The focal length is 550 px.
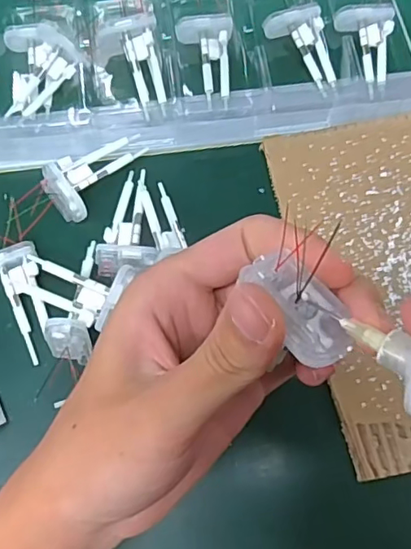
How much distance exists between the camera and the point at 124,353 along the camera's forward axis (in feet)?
0.618

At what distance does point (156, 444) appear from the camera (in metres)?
0.167

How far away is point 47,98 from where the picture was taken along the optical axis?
0.341 m

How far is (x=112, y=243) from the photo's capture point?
0.993ft

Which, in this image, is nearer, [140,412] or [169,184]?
[140,412]

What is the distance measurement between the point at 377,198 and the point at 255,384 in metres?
0.157

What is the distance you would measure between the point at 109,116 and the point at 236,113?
83 millimetres

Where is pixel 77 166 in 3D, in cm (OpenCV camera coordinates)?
(-7.6, -6.4, 31.8)

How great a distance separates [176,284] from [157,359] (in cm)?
2.6

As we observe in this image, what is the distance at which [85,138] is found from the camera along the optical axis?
33.6cm

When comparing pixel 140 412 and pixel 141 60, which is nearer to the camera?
pixel 140 412

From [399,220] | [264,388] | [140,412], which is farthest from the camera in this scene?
[399,220]

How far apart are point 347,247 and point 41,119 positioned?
206mm

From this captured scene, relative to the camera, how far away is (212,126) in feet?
1.116

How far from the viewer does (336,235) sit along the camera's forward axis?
1.042 feet

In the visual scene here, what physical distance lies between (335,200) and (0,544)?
0.240 metres

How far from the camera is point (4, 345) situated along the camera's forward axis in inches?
11.64

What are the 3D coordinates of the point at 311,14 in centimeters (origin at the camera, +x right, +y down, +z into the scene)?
(7.0, -17.2, 35.3)

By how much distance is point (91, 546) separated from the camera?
205 millimetres

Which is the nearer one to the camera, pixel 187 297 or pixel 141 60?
pixel 187 297

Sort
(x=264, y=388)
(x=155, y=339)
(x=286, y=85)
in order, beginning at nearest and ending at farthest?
(x=155, y=339) < (x=264, y=388) < (x=286, y=85)

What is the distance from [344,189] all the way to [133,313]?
184 mm

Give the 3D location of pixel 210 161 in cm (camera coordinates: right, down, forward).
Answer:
(0.3, -7.0, 33.3)
